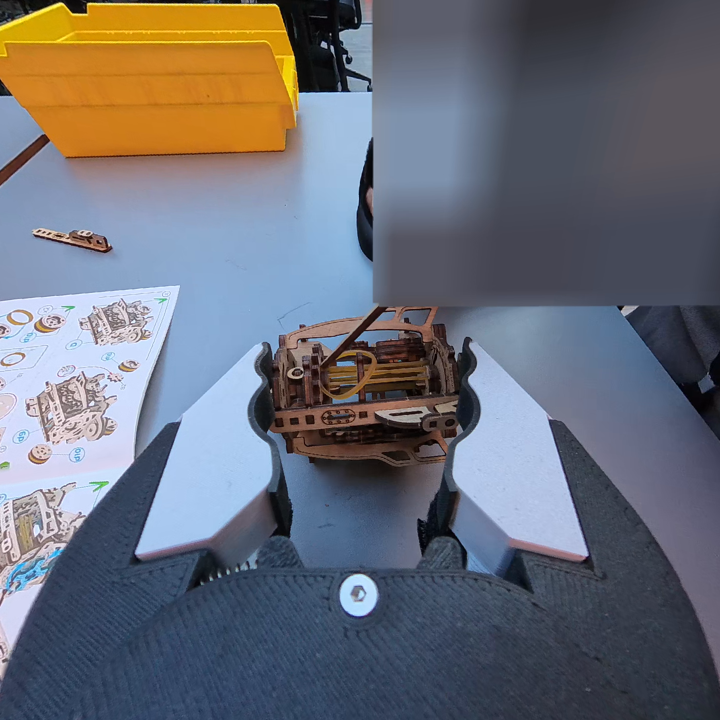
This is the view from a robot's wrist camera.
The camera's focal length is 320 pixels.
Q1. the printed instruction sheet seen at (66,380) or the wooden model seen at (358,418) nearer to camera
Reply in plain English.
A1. The wooden model sits closer.

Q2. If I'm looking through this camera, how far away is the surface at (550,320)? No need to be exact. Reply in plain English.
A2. Estimated at 247 millimetres.

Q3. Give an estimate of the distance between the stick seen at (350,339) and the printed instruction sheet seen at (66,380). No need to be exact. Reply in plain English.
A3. Just about 197 millimetres.

